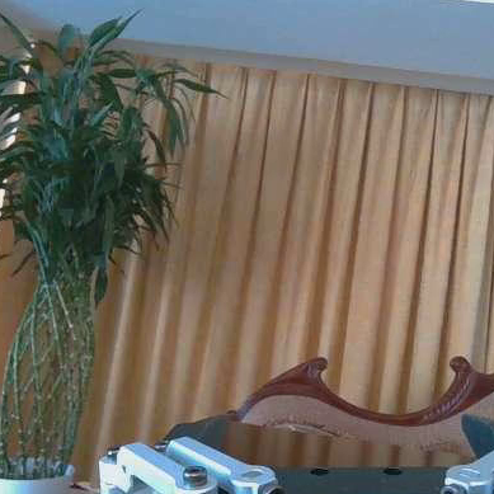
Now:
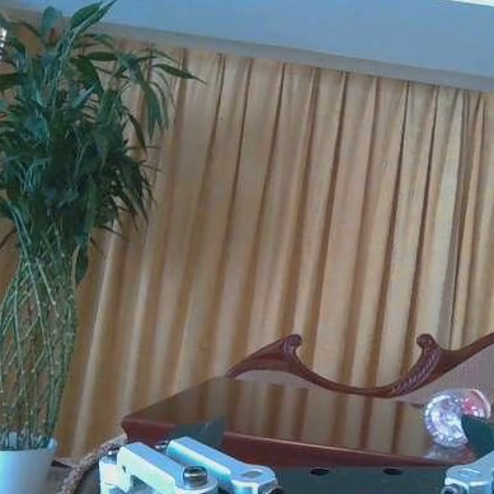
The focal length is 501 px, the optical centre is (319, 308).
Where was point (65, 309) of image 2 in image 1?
[84, 331]
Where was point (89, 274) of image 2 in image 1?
[109, 295]
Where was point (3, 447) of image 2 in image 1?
[18, 476]
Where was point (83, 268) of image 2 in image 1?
[102, 289]
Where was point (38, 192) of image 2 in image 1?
[56, 212]
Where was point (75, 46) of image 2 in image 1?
[94, 63]
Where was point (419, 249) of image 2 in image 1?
[451, 265]
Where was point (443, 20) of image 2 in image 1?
[475, 24]
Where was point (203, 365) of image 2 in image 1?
[225, 387]
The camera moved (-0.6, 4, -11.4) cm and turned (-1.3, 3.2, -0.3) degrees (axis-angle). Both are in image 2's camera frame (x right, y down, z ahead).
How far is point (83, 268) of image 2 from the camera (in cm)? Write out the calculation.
Match in image 1: (102, 289)
Lens distortion: small
Corrected for the turn = (102, 289) rotated by (1.3, -3.2, 0.3) degrees = (68, 276)
Parallax in x = 68 - 83 = -15 px
Pixels from centre = 68 - 319 = -251 px
Depth = (focal length * move right - pixels from centre * move ahead) / parallax = (501 * (-0.6) - (-251) * (-11.4)) / (-15) = (-300.6 - 2861.4) / (-15) = -3162 / (-15) = 210.8 cm
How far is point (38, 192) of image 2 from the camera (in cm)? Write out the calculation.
Match in image 1: (56, 212)
Lens distortion: small
Corrected for the turn = (56, 212) rotated by (1.3, -3.2, 0.3) degrees = (18, 195)
Parallax in x = 18 - 38 = -20 px
Pixels from centre = 18 - 319 = -301 px
Depth = (focal length * move right - pixels from centre * move ahead) / parallax = (501 * (-0.6) - (-301) * (-11.4)) / (-20) = (-300.6 - 3431.4) / (-20) = -3732 / (-20) = 186.6 cm
